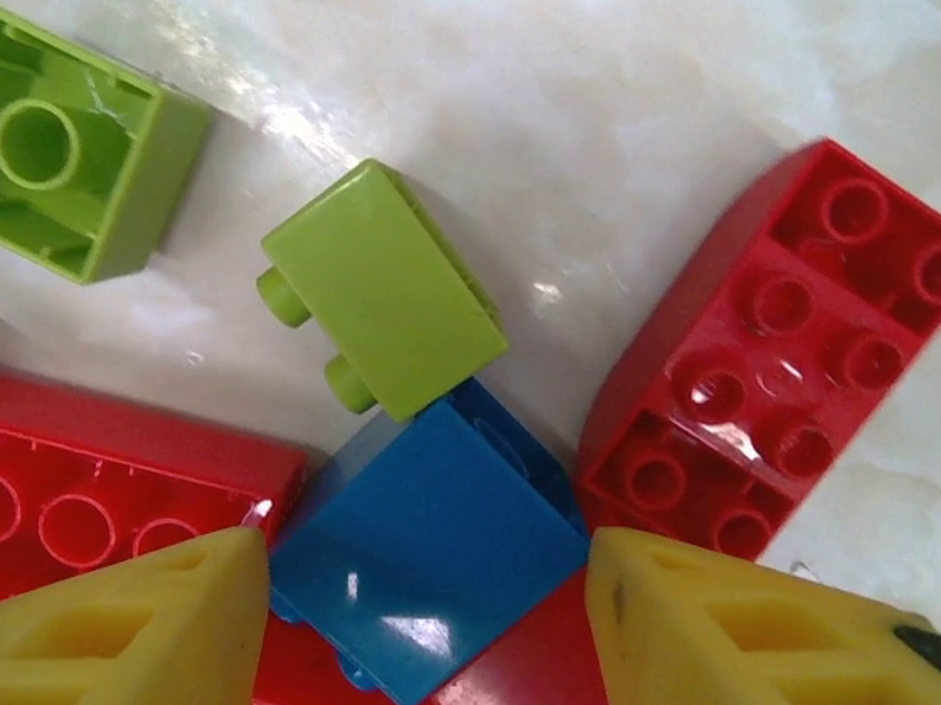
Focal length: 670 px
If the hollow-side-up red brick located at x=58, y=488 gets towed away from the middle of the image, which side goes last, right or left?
Right.

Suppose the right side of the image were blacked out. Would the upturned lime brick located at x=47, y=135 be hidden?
No.

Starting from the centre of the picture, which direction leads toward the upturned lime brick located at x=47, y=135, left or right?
Left.

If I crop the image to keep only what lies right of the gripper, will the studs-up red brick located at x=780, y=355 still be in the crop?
Yes.

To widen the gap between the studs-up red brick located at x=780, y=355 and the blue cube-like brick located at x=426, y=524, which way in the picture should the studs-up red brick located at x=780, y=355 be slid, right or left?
Right.

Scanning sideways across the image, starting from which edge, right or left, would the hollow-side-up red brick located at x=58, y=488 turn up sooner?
Left.

